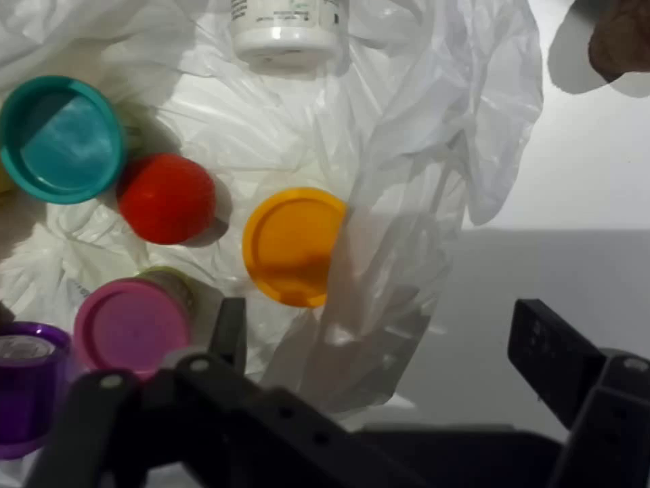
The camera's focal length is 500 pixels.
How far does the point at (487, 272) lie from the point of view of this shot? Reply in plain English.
Along the camera's viewing axis, the point at (487, 272) is 269 mm out.

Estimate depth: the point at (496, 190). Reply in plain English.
The camera is separated from the point at (496, 190) by 255 mm.

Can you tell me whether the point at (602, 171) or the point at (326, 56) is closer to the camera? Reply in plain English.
Of the point at (602, 171) and the point at (326, 56), the camera is closer to the point at (326, 56).

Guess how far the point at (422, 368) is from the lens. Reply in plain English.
Looking through the camera, the point at (422, 368) is about 277 mm away.

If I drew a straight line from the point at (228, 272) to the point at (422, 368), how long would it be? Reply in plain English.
The point at (422, 368) lies at a distance from the point at (228, 272) of about 119 mm.

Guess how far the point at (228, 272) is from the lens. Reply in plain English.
The depth at the point at (228, 272) is 257 mm.

